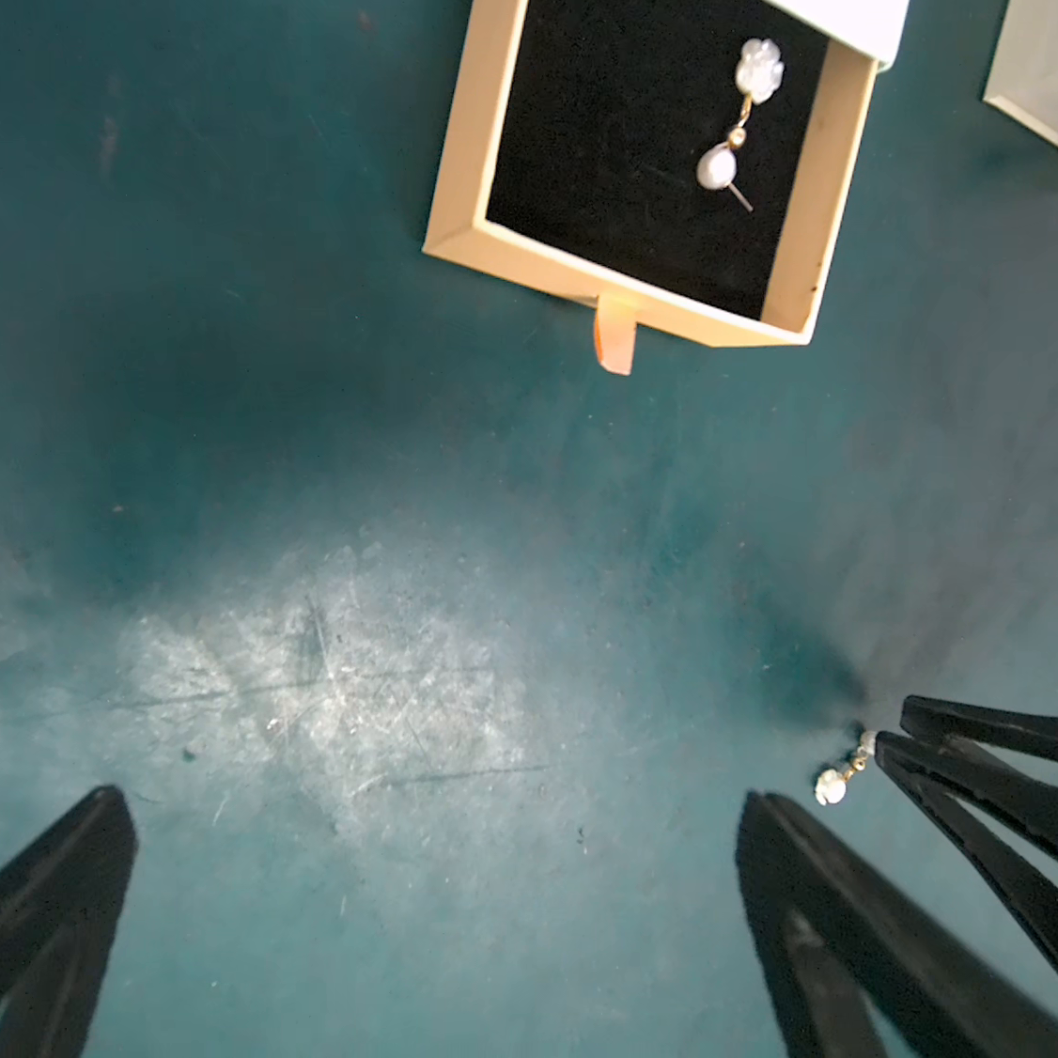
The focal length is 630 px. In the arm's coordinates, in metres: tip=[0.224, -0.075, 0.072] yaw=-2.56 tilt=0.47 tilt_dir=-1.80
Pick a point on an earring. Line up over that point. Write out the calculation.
Earring: at (762, 69)
Going straight down, the gripper lands at: (351, 661)
Error right in the image: about 0.090 m
Error up in the image: about 0.128 m
Image right, in the arm's axes = (cos(yaw), sin(yaw)) = (cos(-2.56), sin(-2.56)) = (-0.836, -0.549)
Image up, in the arm's axes = (-sin(yaw), cos(yaw)) = (0.549, -0.836)
Move = error right * image right + error up * image up = 0.090 * (-0.836, -0.549) + 0.128 * (0.549, -0.836) = (-0.005, -0.156) m
Target = tip + move = (0.224, -0.075) + (-0.005, -0.156) = (0.219, -0.231) m
Distance to move = sqrt((-0.005)^2 + (-0.156)^2) = 0.156 m
Lined up already (within 0.02 m)? 0.156 >= 0.02, so no
